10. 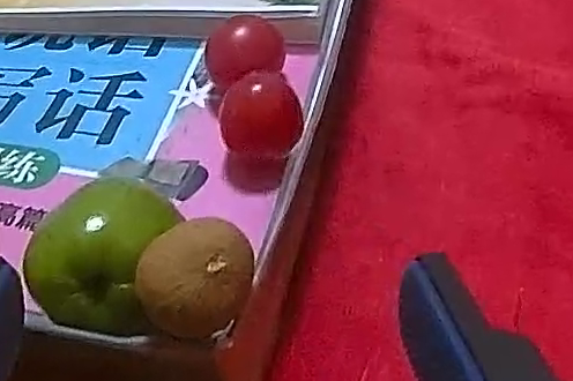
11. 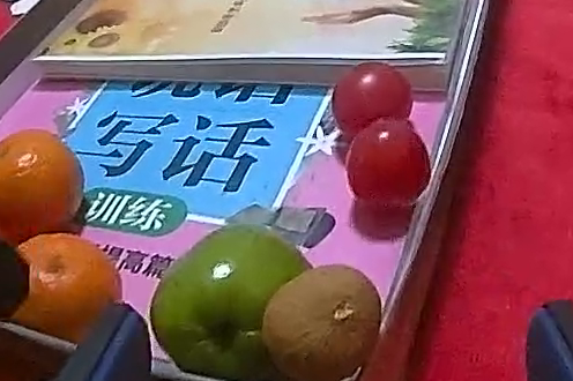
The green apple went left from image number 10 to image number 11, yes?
No.
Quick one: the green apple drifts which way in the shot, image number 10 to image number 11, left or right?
Right.
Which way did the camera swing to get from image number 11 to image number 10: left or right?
Right.
